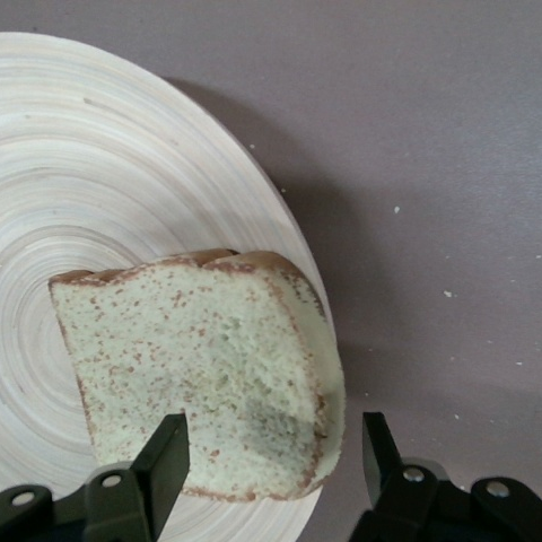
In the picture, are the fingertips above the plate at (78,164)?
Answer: No
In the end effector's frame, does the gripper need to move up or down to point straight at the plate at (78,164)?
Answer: Up
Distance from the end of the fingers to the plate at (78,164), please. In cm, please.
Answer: 15.4 cm
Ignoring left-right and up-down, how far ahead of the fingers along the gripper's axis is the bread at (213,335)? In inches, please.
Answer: 0.6 in
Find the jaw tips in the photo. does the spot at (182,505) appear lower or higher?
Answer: Lower
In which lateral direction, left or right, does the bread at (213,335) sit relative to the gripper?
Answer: Left
